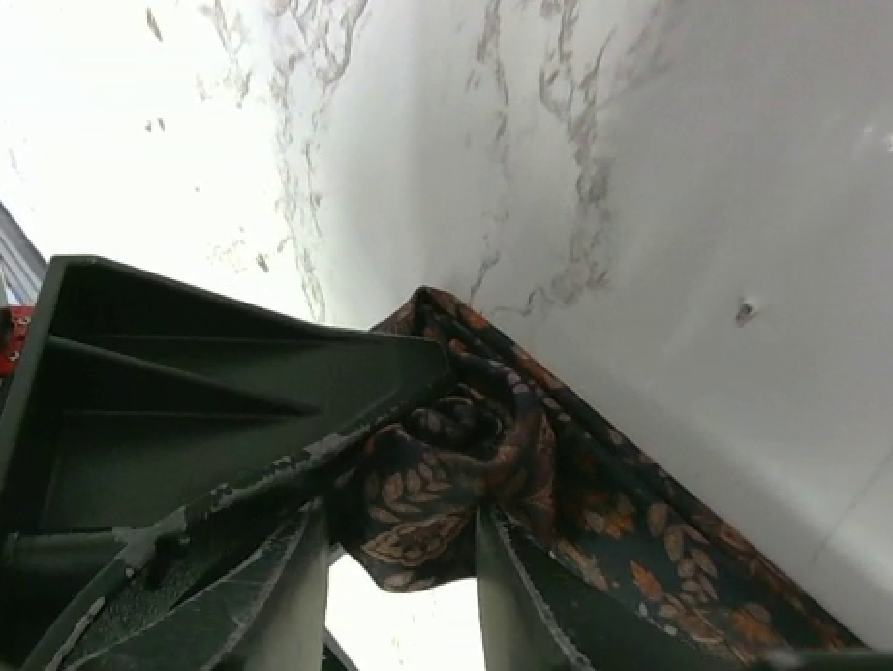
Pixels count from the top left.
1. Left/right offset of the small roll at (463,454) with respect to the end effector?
Approximately 1.2 cm right.
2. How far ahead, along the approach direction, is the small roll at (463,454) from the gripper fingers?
It's 0.8 cm.
